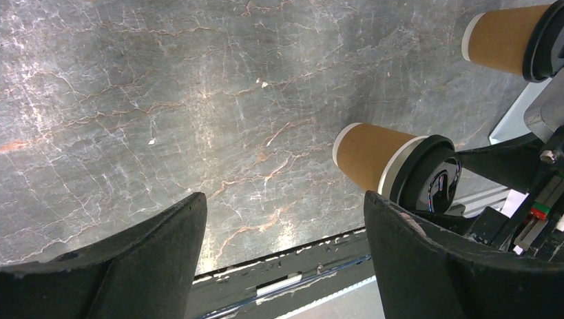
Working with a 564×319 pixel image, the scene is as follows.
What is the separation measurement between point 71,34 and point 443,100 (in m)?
0.436

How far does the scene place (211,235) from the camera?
316 millimetres

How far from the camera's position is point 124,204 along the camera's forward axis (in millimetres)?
258

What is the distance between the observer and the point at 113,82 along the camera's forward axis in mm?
219

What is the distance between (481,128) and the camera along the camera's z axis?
510 mm

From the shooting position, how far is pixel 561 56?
12.87 inches

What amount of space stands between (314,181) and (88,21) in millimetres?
261

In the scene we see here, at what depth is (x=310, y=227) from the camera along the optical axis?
0.389 m

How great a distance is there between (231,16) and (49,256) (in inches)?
9.67

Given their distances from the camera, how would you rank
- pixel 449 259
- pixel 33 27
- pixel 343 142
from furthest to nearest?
1. pixel 343 142
2. pixel 33 27
3. pixel 449 259

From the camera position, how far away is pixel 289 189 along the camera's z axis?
1.134 ft

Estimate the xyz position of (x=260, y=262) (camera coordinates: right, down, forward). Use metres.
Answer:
(-0.026, 0.129, 0.370)

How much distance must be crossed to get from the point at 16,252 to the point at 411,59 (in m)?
0.431

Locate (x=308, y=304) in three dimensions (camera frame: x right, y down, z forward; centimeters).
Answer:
(4.0, 22.2, 45.3)

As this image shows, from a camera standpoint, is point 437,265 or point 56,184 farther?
point 56,184

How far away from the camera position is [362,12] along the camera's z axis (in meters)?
0.299

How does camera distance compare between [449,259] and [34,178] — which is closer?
[449,259]

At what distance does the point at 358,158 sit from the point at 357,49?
11.4 centimetres

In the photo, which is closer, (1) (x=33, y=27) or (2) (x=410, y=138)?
(1) (x=33, y=27)

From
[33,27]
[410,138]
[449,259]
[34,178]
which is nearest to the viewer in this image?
[449,259]

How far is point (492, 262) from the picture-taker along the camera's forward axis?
0.207ft

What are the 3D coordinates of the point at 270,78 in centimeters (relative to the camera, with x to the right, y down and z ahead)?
(-1.0, -7.5, 27.9)

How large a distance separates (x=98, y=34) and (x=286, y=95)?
0.522 ft
